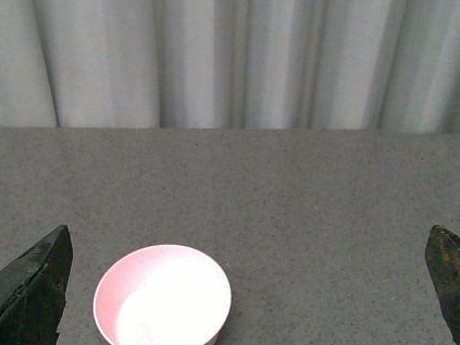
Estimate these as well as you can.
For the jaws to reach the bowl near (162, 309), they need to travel 0.05m to the left, 0.29m down and 0.21m forward.
